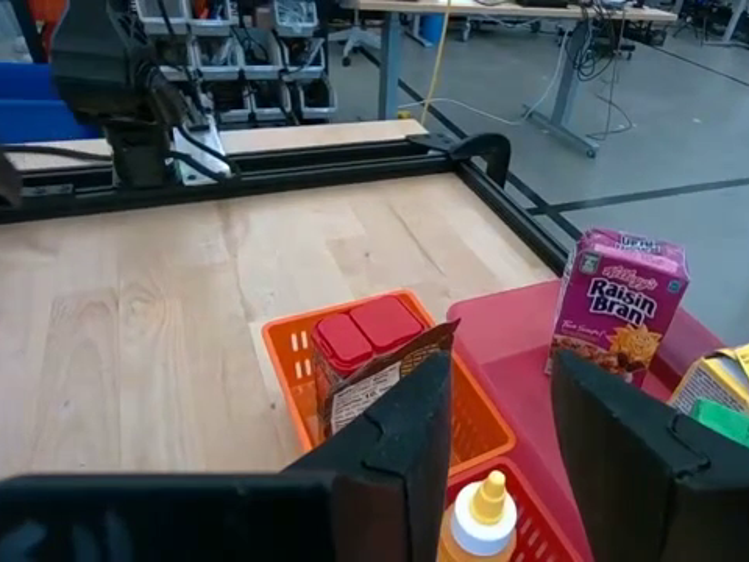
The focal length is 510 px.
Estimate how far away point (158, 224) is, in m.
0.509
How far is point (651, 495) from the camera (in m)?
0.063
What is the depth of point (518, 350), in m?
0.427
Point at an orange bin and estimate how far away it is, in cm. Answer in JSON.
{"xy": [481, 430], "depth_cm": 31.3}
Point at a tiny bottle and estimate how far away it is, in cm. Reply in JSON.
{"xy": [481, 515], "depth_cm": 20.8}
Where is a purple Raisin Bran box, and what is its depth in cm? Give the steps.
Pixel: (626, 278)
Opposite edges: (564, 279), (671, 320)
Span in the image = √((671 − 564)² + (320 − 279)²) = 115 px
True span ≈ 7.7 cm
Distance = focal length × true span / span in the image = 510 × 7.7 / 115 = 34.1 cm
